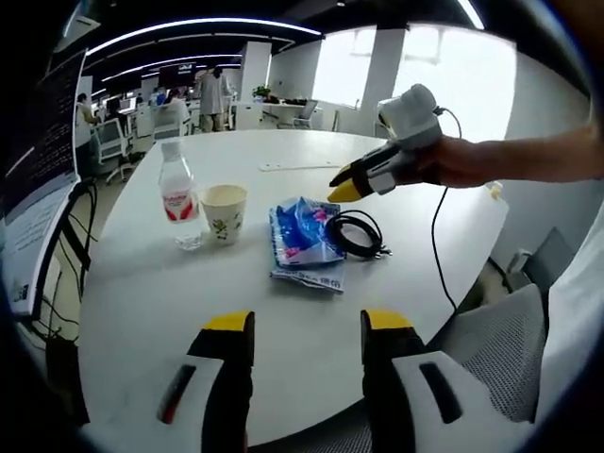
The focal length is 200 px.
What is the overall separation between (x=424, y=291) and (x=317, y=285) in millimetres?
195

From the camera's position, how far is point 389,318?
0.314ft

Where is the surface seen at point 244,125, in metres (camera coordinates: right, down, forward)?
(-1.055, -1.668, 2.908)

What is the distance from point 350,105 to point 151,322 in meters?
4.001

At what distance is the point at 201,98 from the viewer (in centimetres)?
201.2

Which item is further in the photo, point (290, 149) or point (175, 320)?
point (290, 149)

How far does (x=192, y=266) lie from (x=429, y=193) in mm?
779

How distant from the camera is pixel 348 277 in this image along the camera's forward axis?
0.973ft

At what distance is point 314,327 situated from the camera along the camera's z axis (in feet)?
0.736

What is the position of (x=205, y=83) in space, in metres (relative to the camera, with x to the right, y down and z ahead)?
(-1.357, -1.865, 1.866)

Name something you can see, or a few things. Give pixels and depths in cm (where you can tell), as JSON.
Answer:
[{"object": "paper cup", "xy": [225, 213], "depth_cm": 26.8}, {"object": "coiled black cable", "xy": [355, 233]}, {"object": "water bottle", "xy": [178, 200]}, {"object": "blue packet", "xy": [305, 243], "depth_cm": 29.5}]

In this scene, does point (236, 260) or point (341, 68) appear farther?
point (341, 68)

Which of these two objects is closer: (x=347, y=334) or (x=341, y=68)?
(x=347, y=334)

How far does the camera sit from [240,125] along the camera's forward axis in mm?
2868

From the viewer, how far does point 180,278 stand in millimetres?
240

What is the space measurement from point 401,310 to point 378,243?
134mm

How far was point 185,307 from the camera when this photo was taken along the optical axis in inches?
8.22

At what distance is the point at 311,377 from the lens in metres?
0.172
